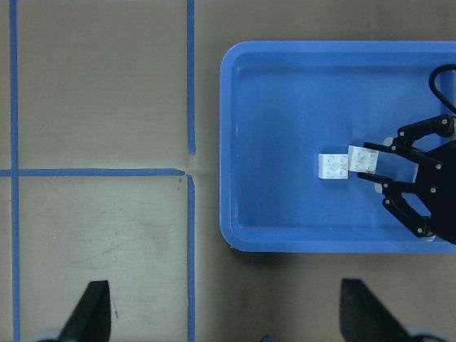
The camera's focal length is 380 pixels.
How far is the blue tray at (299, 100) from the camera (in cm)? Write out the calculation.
Actual size ≈ 26.1 cm
Edge pixels: (338, 41), (338, 251)
Size in pixels = 251 − 41 = 210 px
Distance = focal length × actual size / size in pixels = 380 × 26.1 / 210 = 47.2 cm
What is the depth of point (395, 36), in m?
0.496
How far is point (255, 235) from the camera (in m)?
0.491
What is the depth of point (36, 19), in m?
0.508
